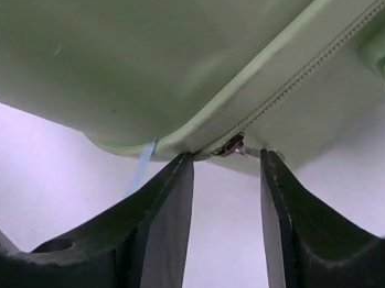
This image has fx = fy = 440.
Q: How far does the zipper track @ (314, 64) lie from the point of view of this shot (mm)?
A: 134
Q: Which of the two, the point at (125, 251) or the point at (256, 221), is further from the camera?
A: point at (256, 221)
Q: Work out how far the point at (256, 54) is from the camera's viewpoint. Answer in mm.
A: 126
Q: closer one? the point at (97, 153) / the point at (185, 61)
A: point at (185, 61)
